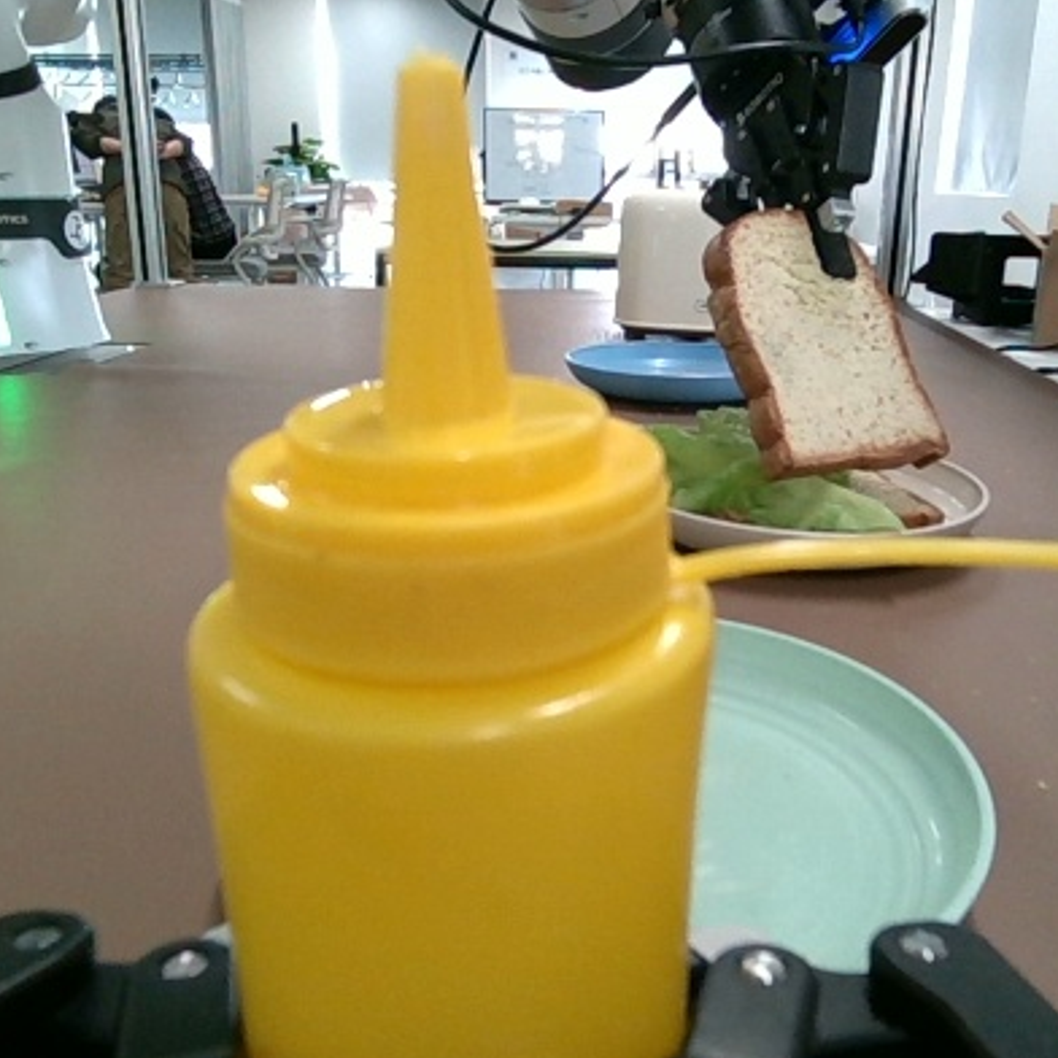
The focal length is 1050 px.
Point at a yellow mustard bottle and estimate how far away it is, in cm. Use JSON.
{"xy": [449, 657], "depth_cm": 7.3}
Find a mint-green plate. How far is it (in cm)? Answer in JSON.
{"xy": [843, 802], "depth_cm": 29.8}
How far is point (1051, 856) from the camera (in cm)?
29.0
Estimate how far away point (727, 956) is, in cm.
11.8
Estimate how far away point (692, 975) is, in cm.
11.3
